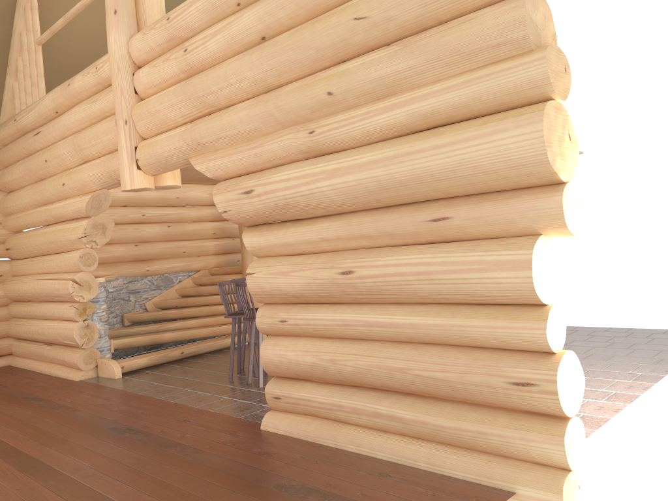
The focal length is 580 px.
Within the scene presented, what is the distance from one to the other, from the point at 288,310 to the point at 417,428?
1638 millimetres

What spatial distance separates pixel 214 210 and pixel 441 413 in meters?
8.71

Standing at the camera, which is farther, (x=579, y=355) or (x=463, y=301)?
(x=579, y=355)

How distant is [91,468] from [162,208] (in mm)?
6992

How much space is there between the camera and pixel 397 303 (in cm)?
454

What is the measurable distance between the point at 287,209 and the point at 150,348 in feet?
22.5

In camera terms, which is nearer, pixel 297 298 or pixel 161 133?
pixel 297 298

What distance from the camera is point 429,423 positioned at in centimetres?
424

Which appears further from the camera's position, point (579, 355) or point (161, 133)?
point (579, 355)

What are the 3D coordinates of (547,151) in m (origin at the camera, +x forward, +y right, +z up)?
(3.49, 1.29, 0.60)

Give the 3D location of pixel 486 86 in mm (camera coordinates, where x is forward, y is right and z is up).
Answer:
(3792, 998, 1075)

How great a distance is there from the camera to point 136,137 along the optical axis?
711 centimetres

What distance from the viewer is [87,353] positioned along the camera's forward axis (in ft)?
28.9

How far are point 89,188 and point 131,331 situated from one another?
2905 mm

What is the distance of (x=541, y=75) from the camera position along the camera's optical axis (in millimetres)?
3547

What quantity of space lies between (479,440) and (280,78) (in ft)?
11.5

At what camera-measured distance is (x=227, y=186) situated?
576cm

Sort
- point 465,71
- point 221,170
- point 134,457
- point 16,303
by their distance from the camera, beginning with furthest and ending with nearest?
point 16,303 > point 221,170 > point 134,457 > point 465,71

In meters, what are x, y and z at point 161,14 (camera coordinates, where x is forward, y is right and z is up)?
(7.49, -2.23, 3.06)

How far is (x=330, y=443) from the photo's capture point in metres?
4.87

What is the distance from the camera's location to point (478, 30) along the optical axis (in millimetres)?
3770

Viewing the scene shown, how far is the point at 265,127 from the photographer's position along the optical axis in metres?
5.40

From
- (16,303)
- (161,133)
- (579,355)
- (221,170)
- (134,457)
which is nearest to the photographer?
(134,457)
